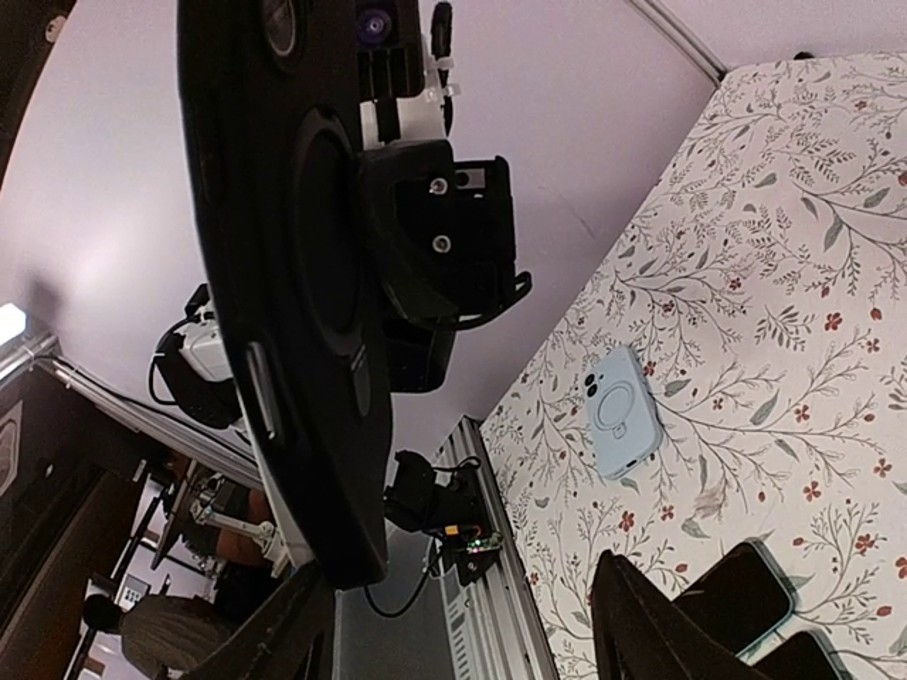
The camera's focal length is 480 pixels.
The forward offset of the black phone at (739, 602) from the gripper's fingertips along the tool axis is 9.3 centimetres.
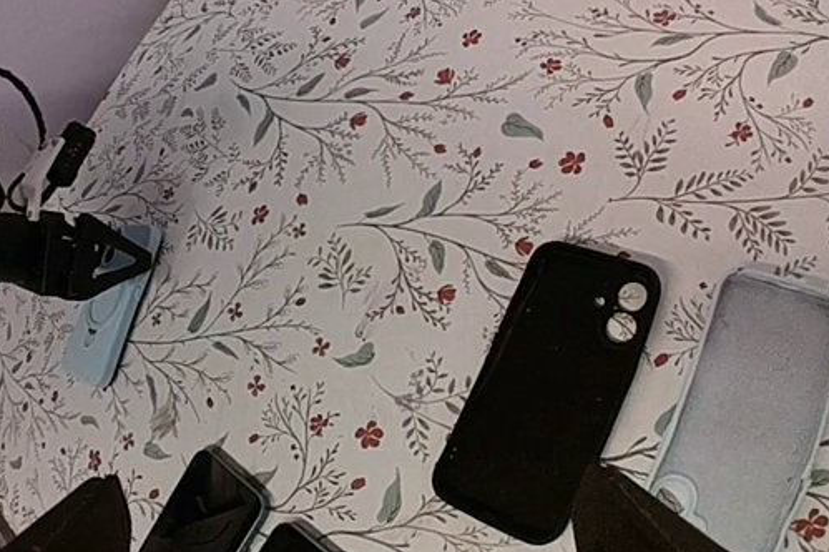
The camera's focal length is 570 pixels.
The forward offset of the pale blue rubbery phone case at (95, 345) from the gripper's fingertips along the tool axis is 31.6 centimetres.
